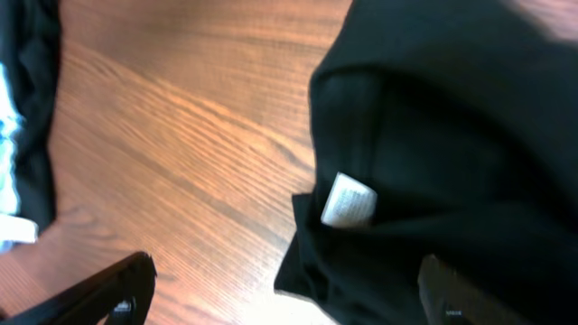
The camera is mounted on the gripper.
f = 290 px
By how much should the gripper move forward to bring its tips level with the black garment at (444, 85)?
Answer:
About 11.5 cm.
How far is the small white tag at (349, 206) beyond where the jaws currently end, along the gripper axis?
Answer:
About 9.4 cm.
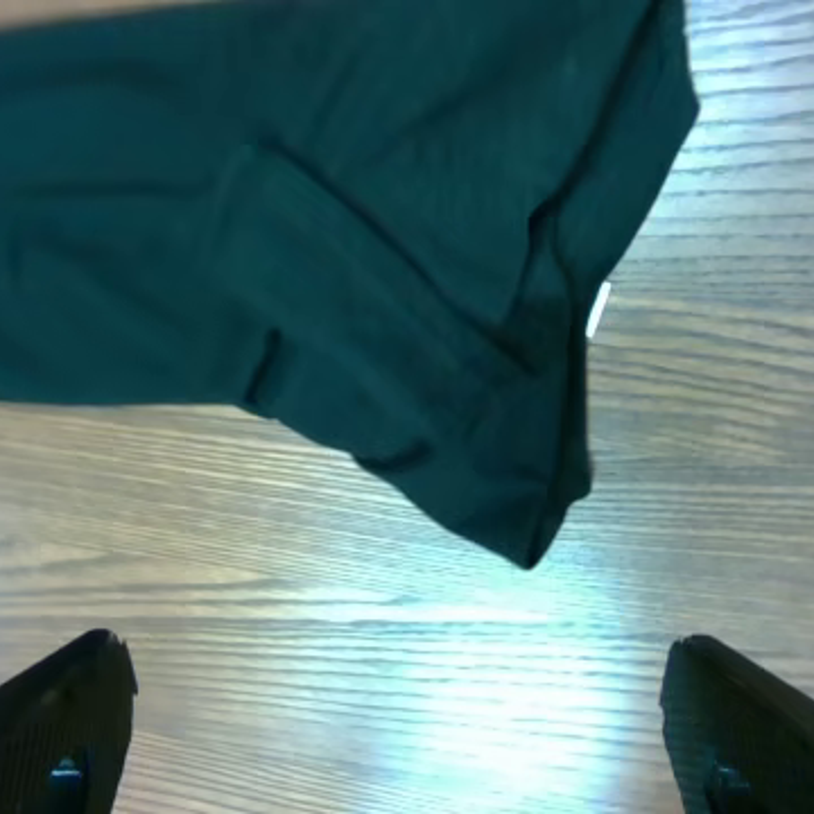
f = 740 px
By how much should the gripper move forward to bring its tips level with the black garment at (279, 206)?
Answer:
About 26.9 cm.
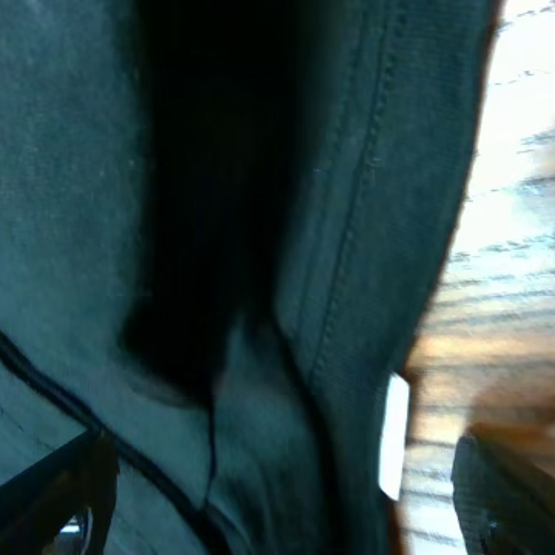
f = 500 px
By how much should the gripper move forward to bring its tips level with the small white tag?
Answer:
About 1.3 cm.
